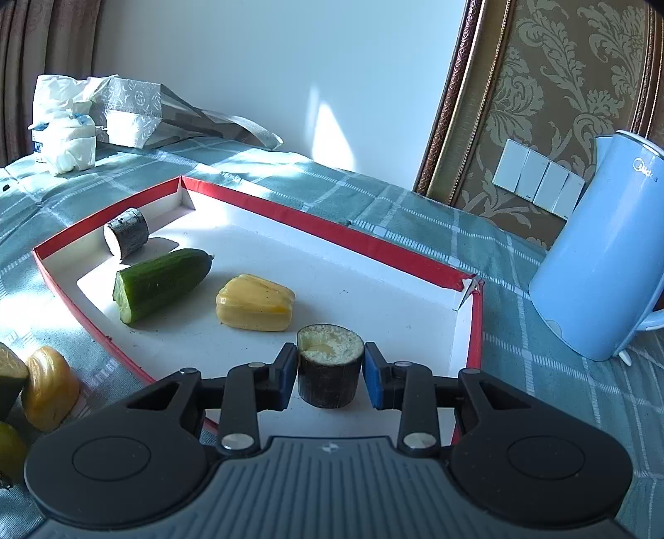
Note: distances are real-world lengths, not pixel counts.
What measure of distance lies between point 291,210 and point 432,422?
0.785 feet

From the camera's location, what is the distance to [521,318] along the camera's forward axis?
0.273 metres

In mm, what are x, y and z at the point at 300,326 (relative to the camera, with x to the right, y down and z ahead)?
(-20, 34, 209)

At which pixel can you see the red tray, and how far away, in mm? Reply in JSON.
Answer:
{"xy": [334, 233], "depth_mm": 268}

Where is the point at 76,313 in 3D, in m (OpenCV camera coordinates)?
(-0.154, 0.023, 0.142)

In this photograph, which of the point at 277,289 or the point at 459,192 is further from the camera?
the point at 459,192

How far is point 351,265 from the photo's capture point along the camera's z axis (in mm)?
267

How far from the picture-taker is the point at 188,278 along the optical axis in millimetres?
195

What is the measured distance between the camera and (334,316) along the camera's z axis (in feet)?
0.727

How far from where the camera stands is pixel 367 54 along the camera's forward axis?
50.2 centimetres

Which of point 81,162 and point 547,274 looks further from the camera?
point 81,162

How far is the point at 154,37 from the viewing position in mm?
617

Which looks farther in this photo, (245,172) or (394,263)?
(245,172)

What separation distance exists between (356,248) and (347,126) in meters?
0.457

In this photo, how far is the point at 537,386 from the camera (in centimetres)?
20.3

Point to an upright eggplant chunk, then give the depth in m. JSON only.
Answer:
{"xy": [330, 364], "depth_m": 0.128}

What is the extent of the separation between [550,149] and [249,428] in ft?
1.946

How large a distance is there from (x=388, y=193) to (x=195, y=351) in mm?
373

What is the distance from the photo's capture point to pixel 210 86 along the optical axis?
658 mm
